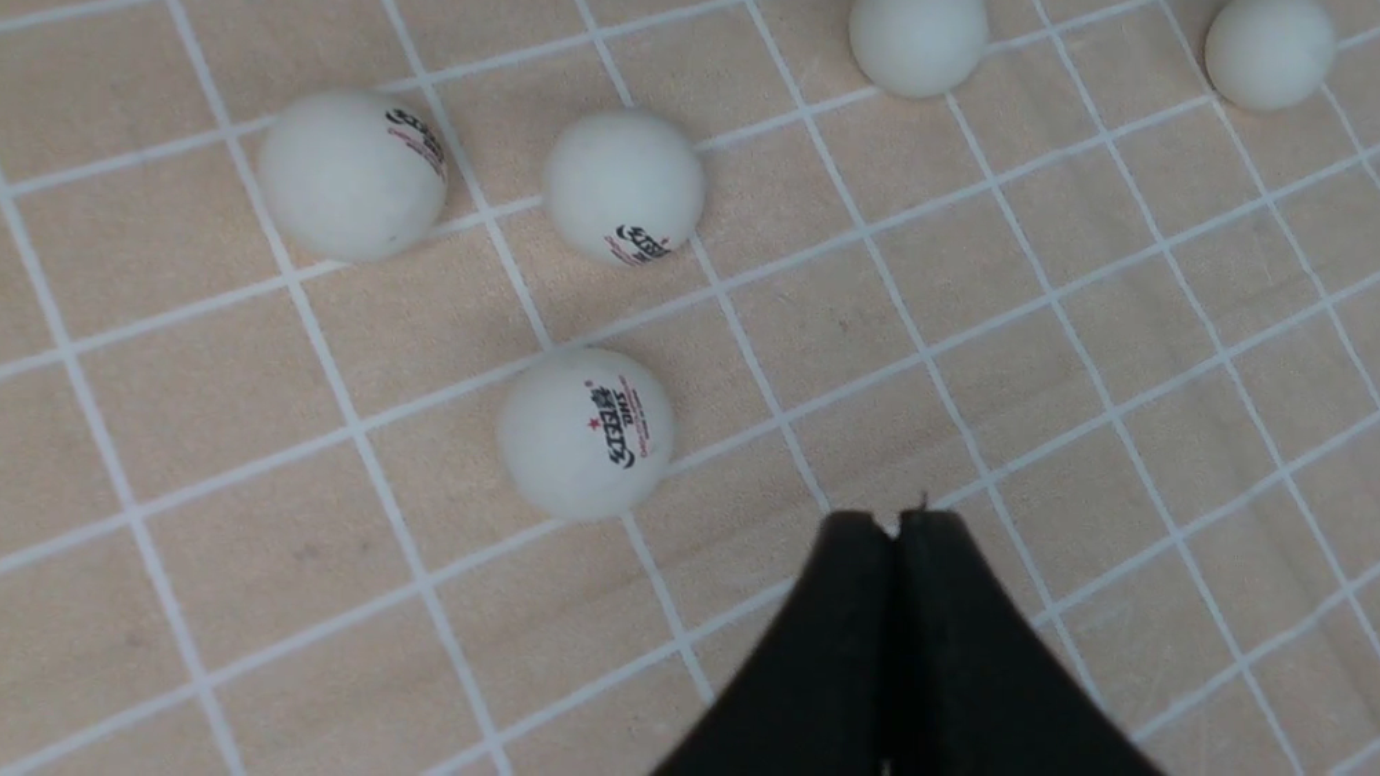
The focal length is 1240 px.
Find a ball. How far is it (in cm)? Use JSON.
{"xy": [353, 164], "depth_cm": 27.6}
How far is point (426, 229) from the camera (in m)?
0.29
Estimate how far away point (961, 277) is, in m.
0.37
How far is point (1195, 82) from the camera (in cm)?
42.9
